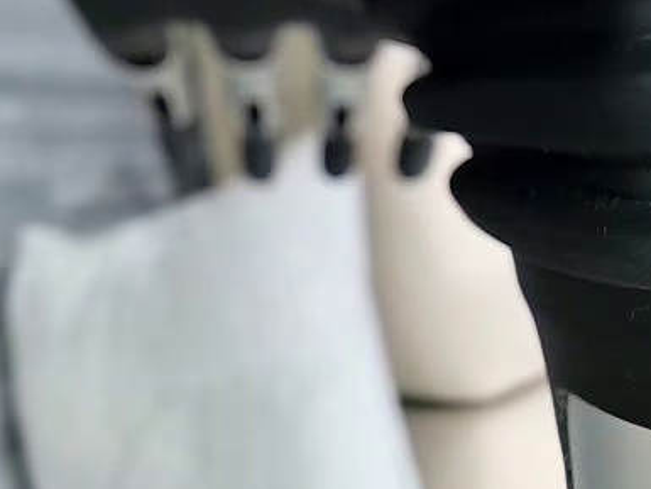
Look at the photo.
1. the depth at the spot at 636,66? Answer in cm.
Looks like 5.4 centimetres.
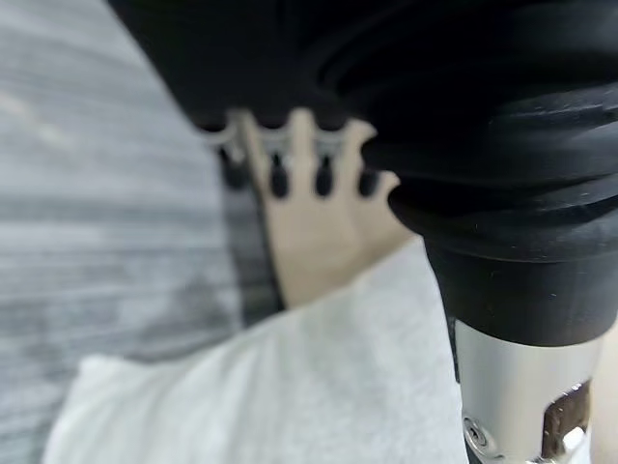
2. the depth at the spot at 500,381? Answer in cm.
Looks like 8.2 centimetres.
